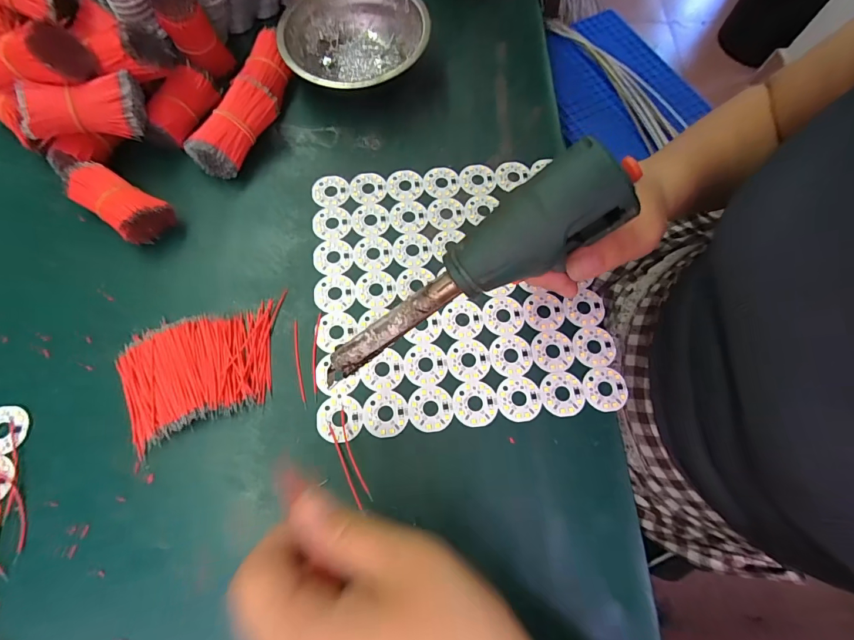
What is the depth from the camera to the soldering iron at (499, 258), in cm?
20.5
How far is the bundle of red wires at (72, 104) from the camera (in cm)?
29.2
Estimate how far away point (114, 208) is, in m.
0.28
